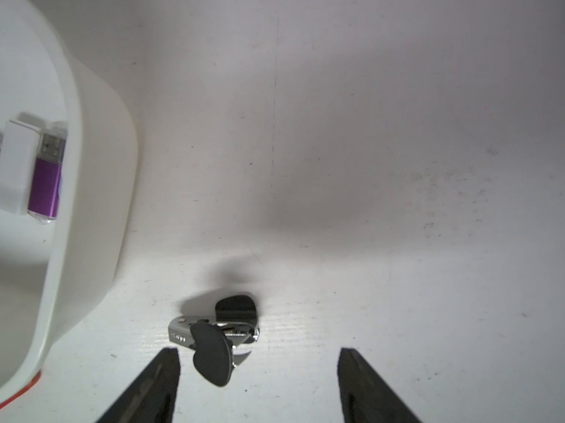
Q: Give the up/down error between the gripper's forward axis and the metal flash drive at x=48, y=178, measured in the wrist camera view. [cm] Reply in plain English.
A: Relative to where the jaws point in the wrist view, the metal flash drive at x=48, y=178 is 4.3 centimetres up.
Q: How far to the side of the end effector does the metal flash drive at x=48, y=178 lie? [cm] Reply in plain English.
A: To be in line with the metal flash drive at x=48, y=178, the fingertips should slide 12.1 centimetres to the left.
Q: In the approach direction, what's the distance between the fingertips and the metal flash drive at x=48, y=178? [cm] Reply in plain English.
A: The approach-axis offset between the TCP and the metal flash drive at x=48, y=178 is 7.9 centimetres.
